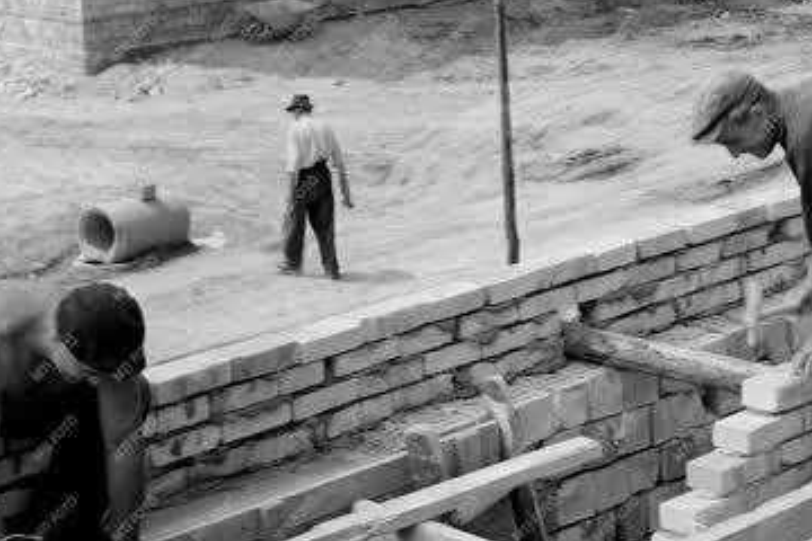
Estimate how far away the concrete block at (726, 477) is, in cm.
849.2
